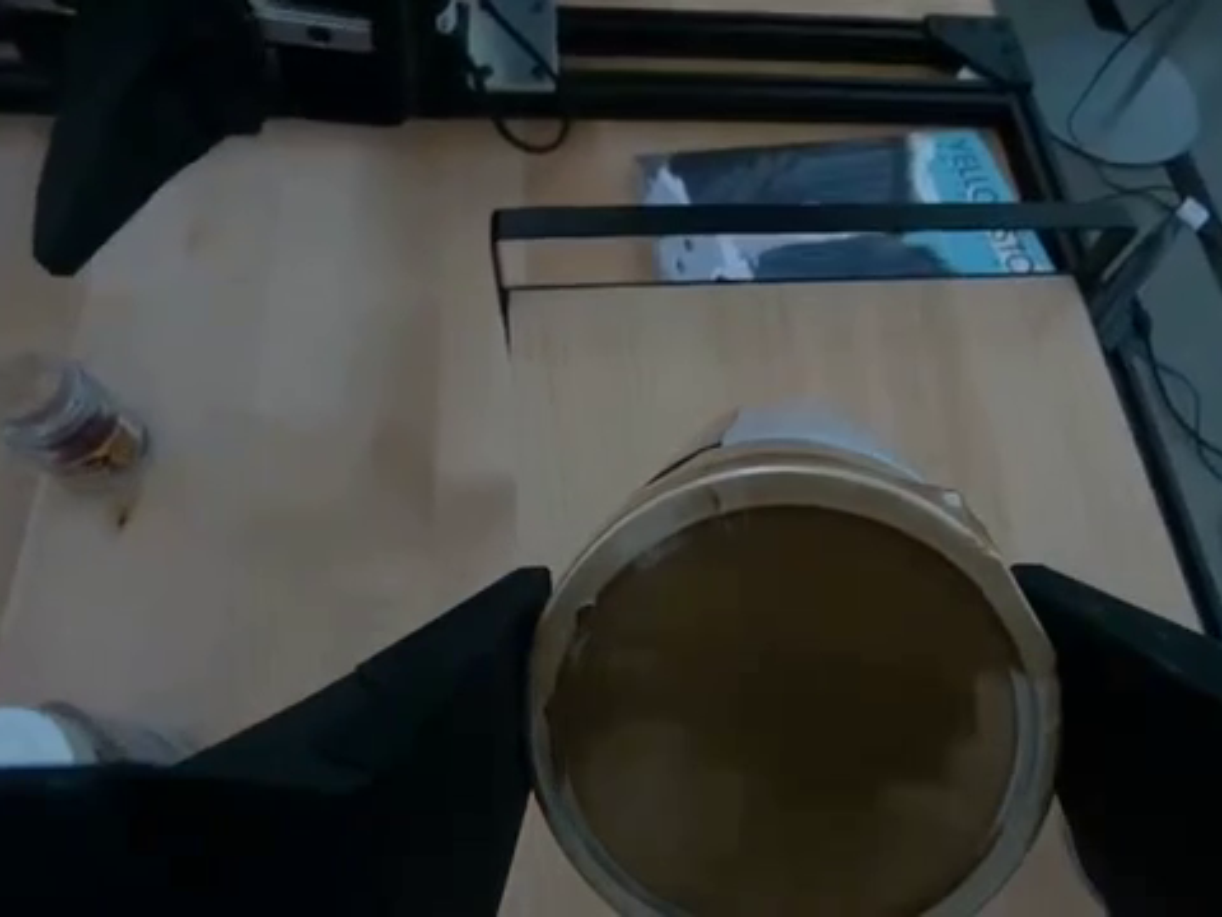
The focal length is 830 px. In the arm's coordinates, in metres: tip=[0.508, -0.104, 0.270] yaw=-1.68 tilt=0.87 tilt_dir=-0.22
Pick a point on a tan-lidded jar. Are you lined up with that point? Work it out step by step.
Tan-lidded jar: pixel (795, 691)
Spot straight below the gripper: (785, 599)
Gap right in the picture ≈ -0.002 m
Gap up in the picture ≈ -0.015 m
Picture right, in the arm's axes = (cos(yaw), sin(yaw)) = (cos(-1.68), sin(-1.68)) = (-0.109, -0.994)
Picture up, in the arm's axes = (-sin(yaw), cos(yaw)) = (0.994, -0.109)
Move = gap right × picture right + gap up × picture up = -0.002 × (-0.109, -0.994) + (-0.015) × (0.994, -0.109) = (-0.015, 0.004) m
Target = tip + move = (0.508, -0.104) + (-0.015, 0.004) = (0.493, -0.100) m
Length of the move = √((-0.015)² + 0.004²) = 0.016 m
Lined up (within 0.02 m)? 0.016 < 0.02, so yes
